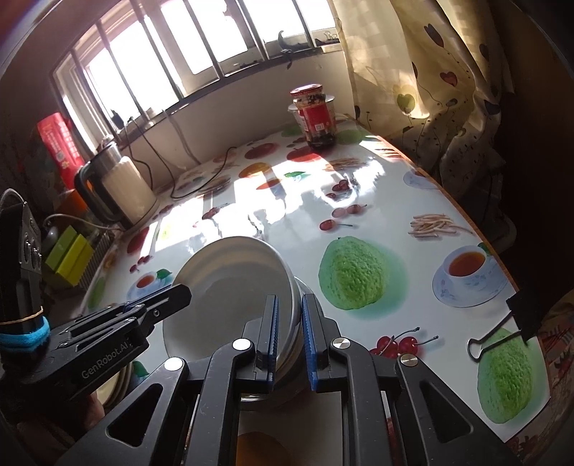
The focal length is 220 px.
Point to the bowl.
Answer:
(229, 286)

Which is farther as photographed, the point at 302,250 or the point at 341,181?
the point at 341,181

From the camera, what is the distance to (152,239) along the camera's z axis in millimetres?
419

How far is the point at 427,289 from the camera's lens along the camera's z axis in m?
0.175

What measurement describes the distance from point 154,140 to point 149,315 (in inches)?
26.88

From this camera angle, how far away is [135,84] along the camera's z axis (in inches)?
17.00

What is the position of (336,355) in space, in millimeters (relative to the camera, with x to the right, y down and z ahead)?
(18, 41, 72)

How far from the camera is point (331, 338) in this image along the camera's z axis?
0.271 ft

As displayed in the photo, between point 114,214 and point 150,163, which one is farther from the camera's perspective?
point 150,163

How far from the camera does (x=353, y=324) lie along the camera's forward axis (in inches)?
7.18

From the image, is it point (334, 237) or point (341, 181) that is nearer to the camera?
point (334, 237)

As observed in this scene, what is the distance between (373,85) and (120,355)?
2.077 feet

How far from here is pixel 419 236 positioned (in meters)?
0.214

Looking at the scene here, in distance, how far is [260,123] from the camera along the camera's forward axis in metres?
0.592

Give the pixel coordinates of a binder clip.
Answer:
[502, 333]

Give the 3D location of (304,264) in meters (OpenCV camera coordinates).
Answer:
(0.020, 0.024, 0.247)

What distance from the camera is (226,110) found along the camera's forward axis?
1.806 feet

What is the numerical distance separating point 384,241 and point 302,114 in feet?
1.009

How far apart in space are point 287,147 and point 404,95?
313 mm
